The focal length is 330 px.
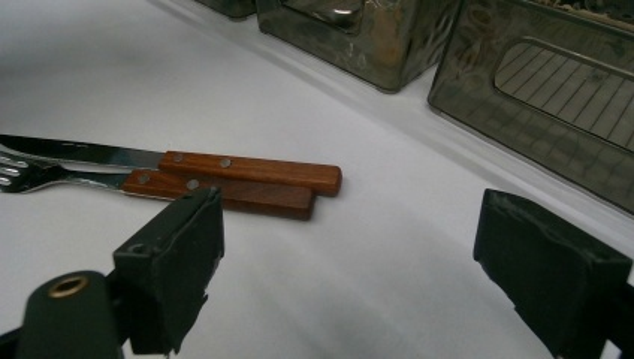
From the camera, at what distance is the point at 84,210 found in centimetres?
16.3

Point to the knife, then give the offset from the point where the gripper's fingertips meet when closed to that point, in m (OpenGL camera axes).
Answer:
[247, 171], offset (-0.045, 0.011, -0.056)

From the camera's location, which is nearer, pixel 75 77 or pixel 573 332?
pixel 573 332

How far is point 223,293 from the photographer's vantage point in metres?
0.136

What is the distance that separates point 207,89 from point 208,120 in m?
0.037

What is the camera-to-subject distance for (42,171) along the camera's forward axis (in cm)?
17.4

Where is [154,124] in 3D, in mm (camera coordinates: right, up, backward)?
(-104, 35, -207)

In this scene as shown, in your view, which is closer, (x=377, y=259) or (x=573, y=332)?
(x=573, y=332)

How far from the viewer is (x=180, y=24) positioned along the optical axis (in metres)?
0.301

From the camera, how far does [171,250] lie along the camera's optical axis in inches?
2.54

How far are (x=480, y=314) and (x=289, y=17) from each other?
0.238 metres

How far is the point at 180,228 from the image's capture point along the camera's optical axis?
70 millimetres

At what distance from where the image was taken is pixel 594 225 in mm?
163

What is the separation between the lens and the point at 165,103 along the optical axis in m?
0.221

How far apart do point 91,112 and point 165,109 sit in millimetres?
48

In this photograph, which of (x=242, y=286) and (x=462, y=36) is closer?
(x=242, y=286)

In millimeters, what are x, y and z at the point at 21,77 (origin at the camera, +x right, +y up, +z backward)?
(-221, 77, -242)

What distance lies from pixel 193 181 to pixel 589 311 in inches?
6.20
